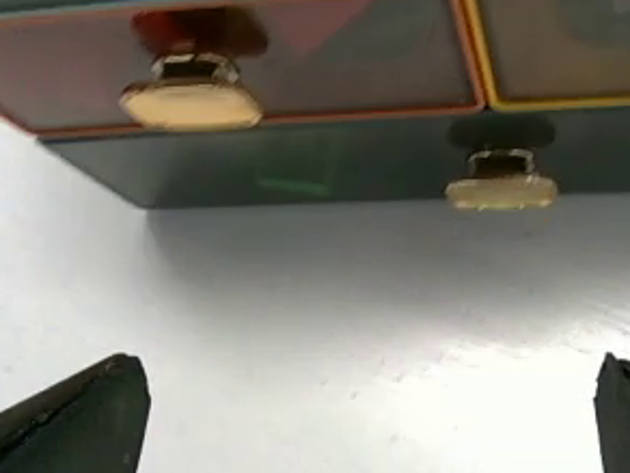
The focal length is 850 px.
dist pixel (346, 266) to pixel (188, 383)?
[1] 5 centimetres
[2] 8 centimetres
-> 2
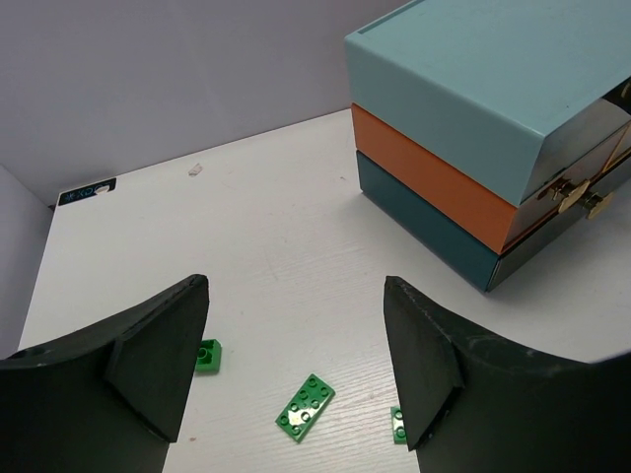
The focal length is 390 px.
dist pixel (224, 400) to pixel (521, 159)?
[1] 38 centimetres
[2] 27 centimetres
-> 1
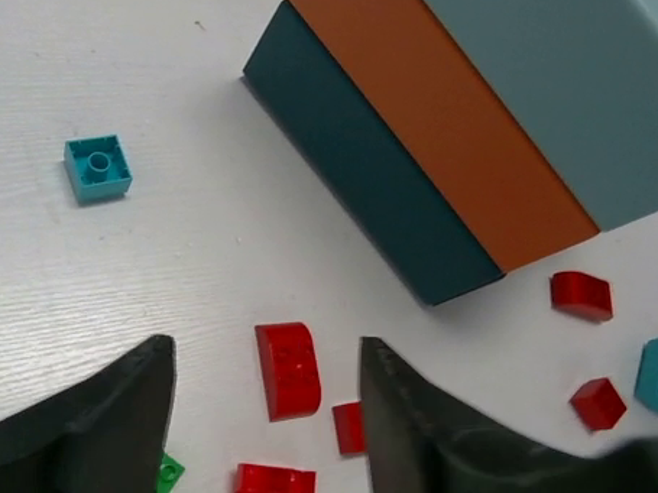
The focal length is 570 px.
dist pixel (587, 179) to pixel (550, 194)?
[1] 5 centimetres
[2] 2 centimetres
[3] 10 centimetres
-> 2
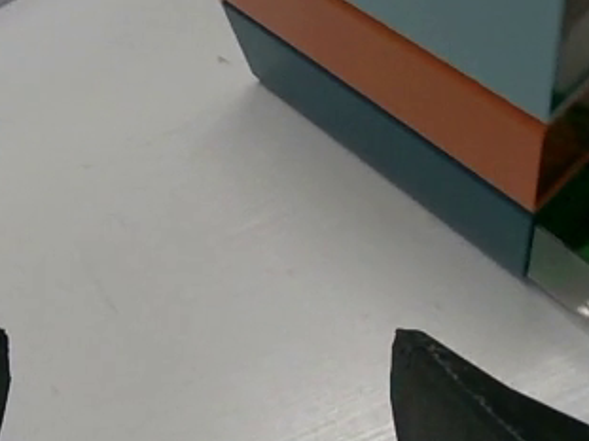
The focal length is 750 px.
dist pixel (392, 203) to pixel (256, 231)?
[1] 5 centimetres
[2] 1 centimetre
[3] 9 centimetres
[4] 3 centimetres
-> 3
